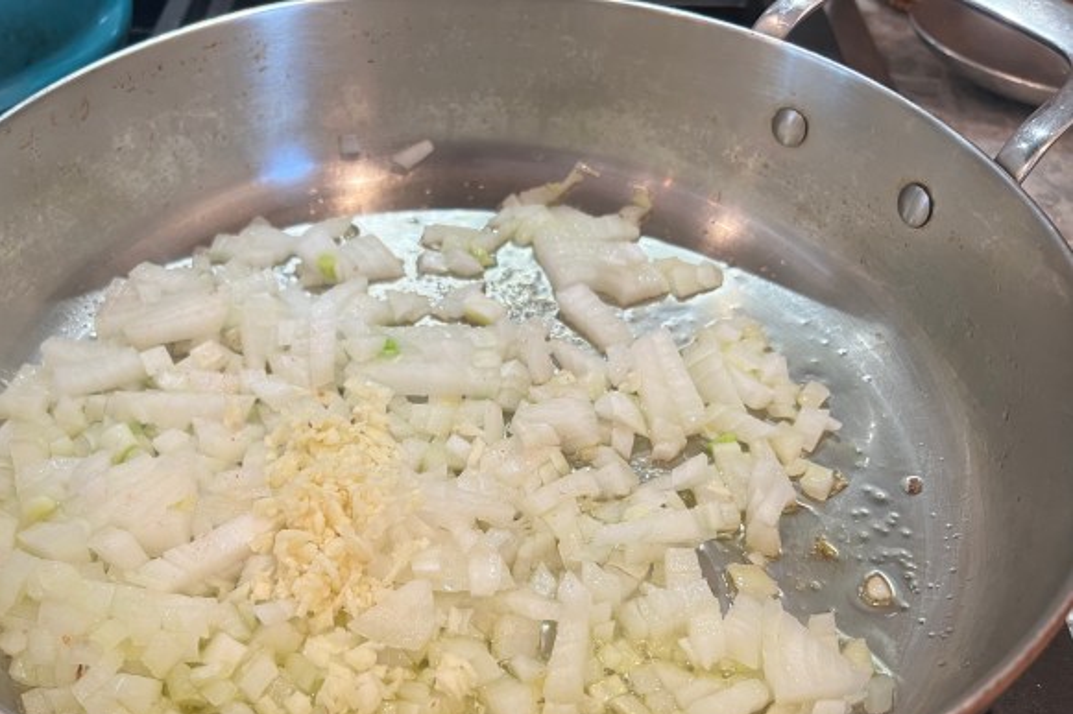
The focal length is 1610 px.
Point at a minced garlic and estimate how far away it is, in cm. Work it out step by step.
Location: (331, 504)
Opposite edges: (314, 626), (351, 382)
Size in pixels = √((351 - 314)² + (626 - 382)²) = 247 px
True size ≈ 5.7 cm
Distance from the camera = focal length · true size / size in pixels = 1610 · 5.7 / 247 = 37.2 cm
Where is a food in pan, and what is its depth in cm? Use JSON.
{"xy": [418, 534], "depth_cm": 37.7}
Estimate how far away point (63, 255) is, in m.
0.46
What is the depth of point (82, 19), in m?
0.46
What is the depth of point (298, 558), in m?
0.37
